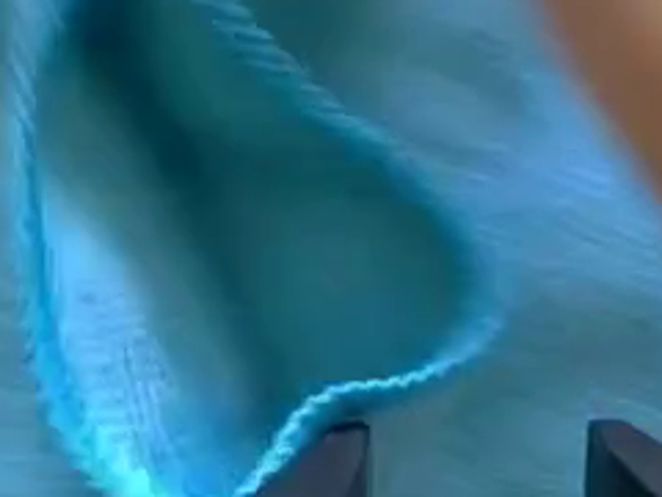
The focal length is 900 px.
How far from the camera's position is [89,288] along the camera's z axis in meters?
0.14

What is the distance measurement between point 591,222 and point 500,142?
0.71 inches

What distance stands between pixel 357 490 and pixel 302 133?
0.211ft

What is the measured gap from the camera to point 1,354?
14.1 centimetres

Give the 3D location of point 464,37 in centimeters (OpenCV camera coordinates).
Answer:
(2.0, -3.1, 13.5)

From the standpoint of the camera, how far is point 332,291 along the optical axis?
13.5 centimetres

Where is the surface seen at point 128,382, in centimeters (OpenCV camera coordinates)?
(-3.0, 2.0, 13.5)

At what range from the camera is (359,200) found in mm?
135

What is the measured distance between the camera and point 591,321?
129 millimetres

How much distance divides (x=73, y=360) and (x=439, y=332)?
0.178 ft

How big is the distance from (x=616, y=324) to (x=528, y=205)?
22 mm

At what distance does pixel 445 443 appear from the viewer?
0.13 m

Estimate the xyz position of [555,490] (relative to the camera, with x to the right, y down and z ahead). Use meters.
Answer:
(0.033, 0.036, 0.129)

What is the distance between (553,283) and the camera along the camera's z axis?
13.0cm

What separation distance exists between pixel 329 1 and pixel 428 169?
2.9cm

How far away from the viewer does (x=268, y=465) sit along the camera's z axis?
0.424 feet

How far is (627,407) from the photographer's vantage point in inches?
5.04

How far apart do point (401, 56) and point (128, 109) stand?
1.66 inches
